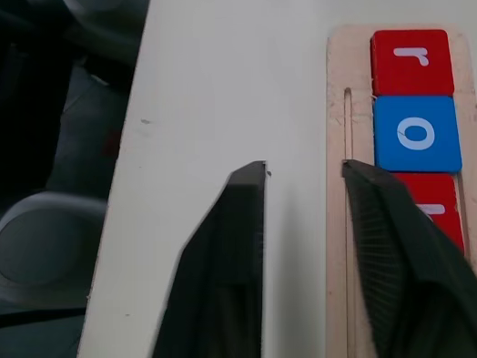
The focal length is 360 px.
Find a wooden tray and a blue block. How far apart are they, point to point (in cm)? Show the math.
Wooden tray: pixel (349, 97), depth ≈ 14.7 cm
Blue block: pixel (415, 127), depth ≈ 13.3 cm
Difference across the image ≈ 2.5 cm
Depth difference = 14.7 - 13.3 = 1.4 cm
Distance = √(difference across the image² + depth difference²) = √(2.5² + 1.4²) = 2.9 cm
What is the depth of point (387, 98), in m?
0.137
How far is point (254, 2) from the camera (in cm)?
16.9
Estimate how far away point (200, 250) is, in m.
0.067
